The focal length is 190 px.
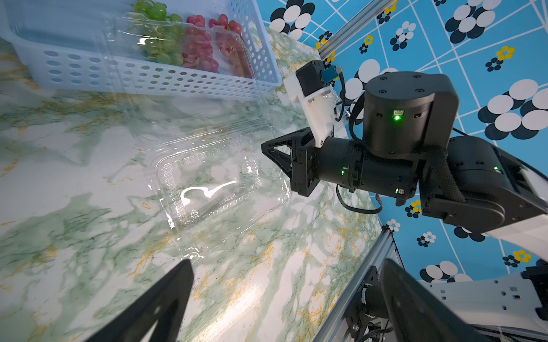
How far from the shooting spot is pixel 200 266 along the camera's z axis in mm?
277

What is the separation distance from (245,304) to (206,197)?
171 millimetres

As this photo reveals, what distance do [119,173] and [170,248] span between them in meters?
0.113

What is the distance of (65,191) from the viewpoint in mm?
209

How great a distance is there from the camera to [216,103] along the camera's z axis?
373 mm

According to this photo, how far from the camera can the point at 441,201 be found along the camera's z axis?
0.536 ft

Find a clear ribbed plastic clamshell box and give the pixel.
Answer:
(177, 41)

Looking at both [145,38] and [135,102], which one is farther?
[145,38]

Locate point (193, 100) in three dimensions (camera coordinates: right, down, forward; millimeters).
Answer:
(-159, -101, 341)

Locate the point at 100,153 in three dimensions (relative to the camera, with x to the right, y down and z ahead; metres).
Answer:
(-0.225, -0.008, 0.237)

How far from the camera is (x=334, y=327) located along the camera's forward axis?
41.6 centimetres

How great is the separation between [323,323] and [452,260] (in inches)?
21.13

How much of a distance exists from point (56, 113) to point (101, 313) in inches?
8.39

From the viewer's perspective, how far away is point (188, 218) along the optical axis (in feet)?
0.932

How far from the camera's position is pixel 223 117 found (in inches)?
14.76

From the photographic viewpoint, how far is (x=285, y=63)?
588 millimetres

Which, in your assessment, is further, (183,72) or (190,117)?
(190,117)
